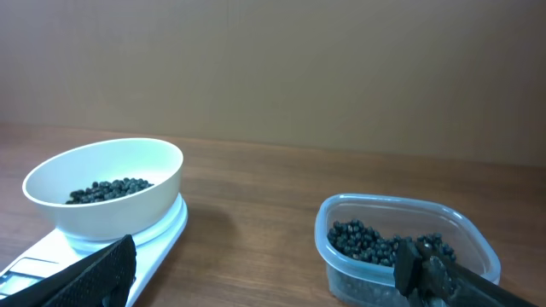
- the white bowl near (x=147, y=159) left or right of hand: Left.
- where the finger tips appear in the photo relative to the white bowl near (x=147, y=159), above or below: Below.
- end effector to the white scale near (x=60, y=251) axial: 16.2 centimeters.
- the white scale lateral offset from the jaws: Left by 23.9 centimeters.
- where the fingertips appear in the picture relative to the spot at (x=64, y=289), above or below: Above.
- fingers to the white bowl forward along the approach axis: 28.7 centimeters.
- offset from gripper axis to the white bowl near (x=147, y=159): Left by 18.0 centimeters and down by 10.3 centimeters.
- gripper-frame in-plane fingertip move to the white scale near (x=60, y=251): Left by 23.9 centimeters and down by 15.9 centimeters.
